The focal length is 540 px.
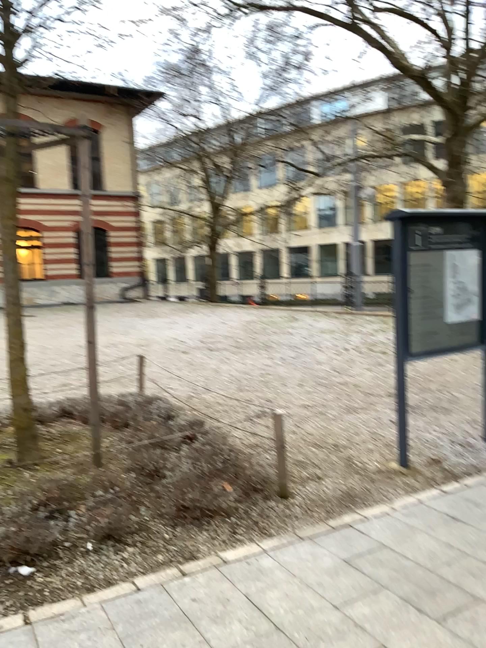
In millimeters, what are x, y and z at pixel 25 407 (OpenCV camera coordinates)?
(-1648, 689, 4082)

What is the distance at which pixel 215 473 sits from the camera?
3.81 m

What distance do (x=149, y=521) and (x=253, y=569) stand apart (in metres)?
0.76

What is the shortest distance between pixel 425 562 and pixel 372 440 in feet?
6.51

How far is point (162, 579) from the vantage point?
8.74 ft

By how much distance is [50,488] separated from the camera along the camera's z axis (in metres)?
3.39

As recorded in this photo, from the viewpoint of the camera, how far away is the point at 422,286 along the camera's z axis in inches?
165

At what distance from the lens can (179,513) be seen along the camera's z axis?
3.37 meters

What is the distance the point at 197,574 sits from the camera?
270 cm

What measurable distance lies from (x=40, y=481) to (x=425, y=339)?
2968 millimetres

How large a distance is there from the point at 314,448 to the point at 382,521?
4.75 feet

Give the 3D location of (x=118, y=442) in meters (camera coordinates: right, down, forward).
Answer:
(-0.95, 0.98, 4.15)

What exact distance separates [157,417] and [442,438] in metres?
2.51

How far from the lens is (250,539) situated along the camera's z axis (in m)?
3.07

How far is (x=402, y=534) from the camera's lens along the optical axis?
306cm

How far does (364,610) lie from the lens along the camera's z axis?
2369 millimetres

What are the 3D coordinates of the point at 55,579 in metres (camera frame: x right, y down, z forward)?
(-0.92, 1.30, 2.66)
